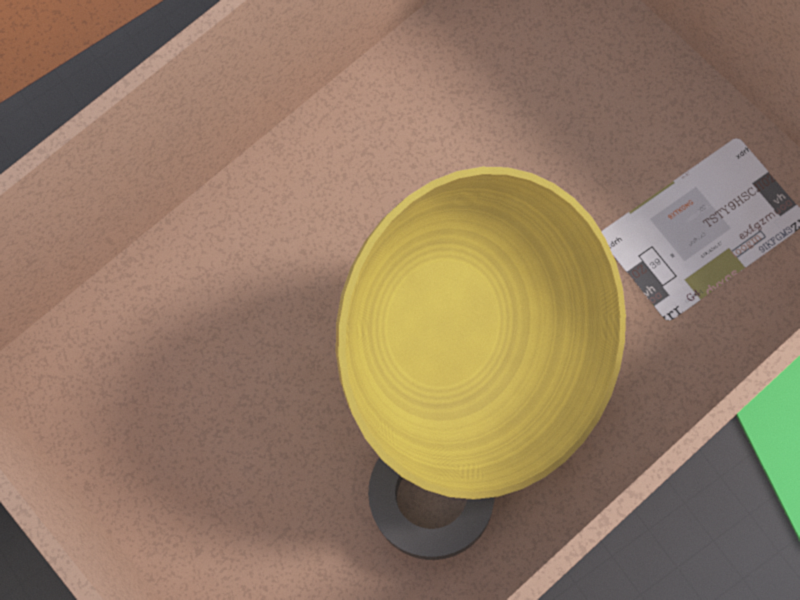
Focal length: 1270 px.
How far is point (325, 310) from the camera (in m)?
0.603
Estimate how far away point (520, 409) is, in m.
0.572
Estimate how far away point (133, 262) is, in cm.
61.4
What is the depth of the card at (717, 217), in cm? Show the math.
Real size: about 8.5 cm
Endpoints: (632, 278), (773, 178)
Size in pixels = sqrt((773 - 632)^2 + (278 - 178)^2) = 173 px
Depth = focal length * real size / size in pixels = 1270 * 8.5 / 173 = 62.4 cm
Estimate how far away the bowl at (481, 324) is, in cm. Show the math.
Real size: about 13.8 cm
Endpoints: (481, 167), (481, 497)
Size in pixels = 497 - 167 = 330 px
Depth = focal length * real size / size in pixels = 1270 * 13.8 / 330 = 53.1 cm
